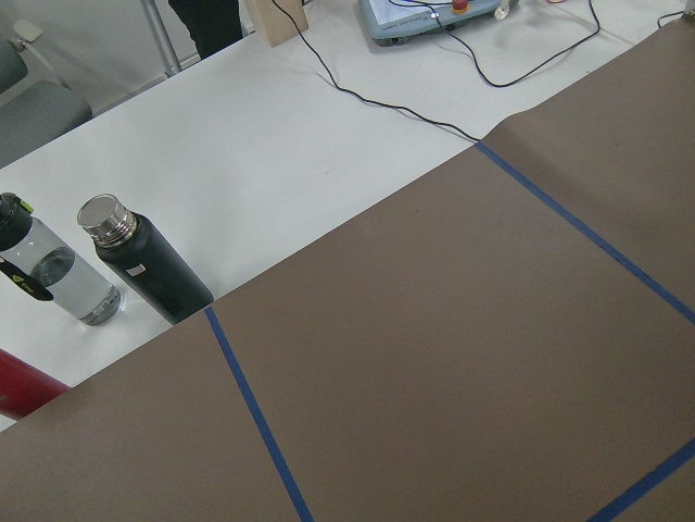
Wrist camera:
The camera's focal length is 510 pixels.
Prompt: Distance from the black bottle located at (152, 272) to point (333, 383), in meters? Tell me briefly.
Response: A string stretched from point (333, 383) to the black bottle located at (152, 272) would measure 0.26 m.

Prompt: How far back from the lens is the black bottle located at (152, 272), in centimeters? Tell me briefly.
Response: The black bottle located at (152, 272) appears at a camera distance of 60 cm.

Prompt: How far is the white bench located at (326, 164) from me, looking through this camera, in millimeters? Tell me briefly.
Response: Along the camera's viewing axis, the white bench located at (326, 164) is 849 mm out.

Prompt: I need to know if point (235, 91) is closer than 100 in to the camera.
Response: Yes

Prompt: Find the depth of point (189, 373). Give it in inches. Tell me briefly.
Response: The estimated depth of point (189, 373) from the camera is 22 in.

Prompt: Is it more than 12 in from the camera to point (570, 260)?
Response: Yes

